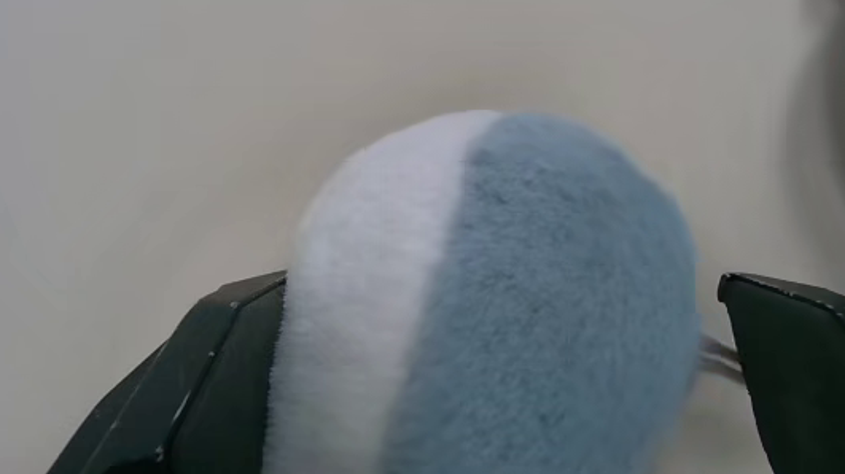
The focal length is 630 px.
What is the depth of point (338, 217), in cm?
8.9
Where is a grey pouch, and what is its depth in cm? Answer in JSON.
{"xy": [492, 350], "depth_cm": 8.1}
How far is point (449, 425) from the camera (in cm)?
7.7
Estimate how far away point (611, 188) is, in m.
0.090
